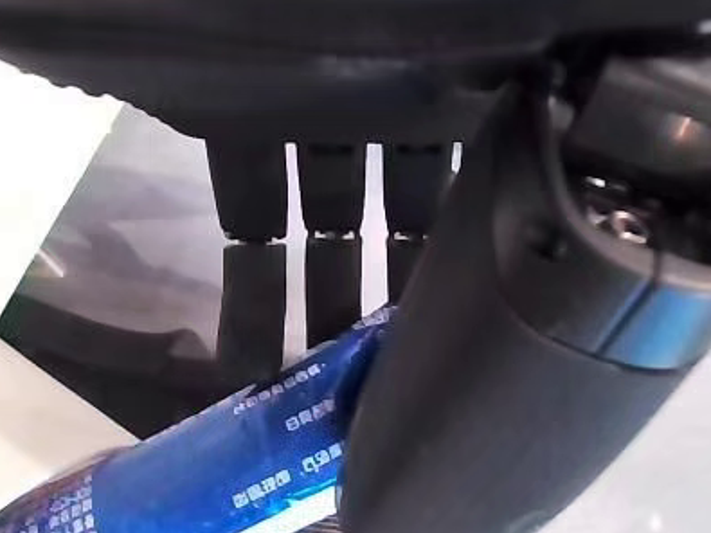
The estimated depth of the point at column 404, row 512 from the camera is 7.8 cm.
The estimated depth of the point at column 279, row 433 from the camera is 11.0 cm.
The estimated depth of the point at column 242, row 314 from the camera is 13.7 cm.
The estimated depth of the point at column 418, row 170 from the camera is 13.9 cm.
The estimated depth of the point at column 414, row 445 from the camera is 7.1 cm.
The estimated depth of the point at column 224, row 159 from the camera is 13.4 cm.
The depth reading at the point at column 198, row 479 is 10.7 cm.
